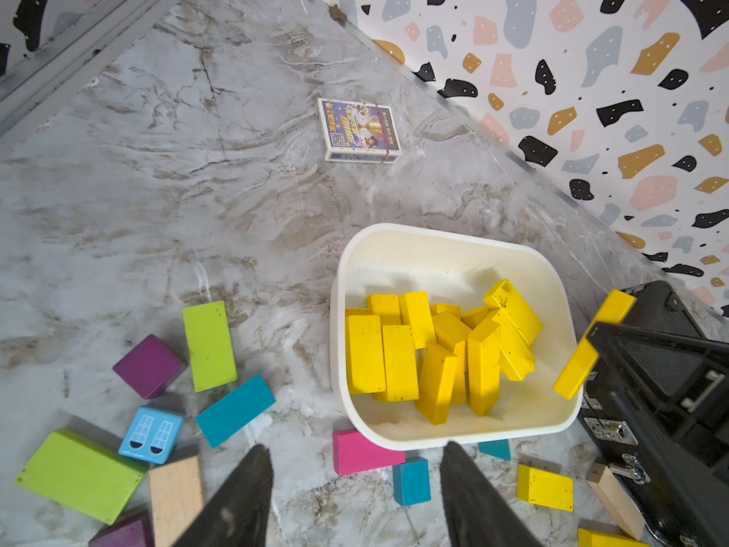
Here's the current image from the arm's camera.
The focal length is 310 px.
The white bin near (336, 331), relative to the gripper: left side or right side? -> Left
How far should the end effector advance along its axis to be level with the white bin near (336, 331)? (in cm) -> 11.8 centimeters
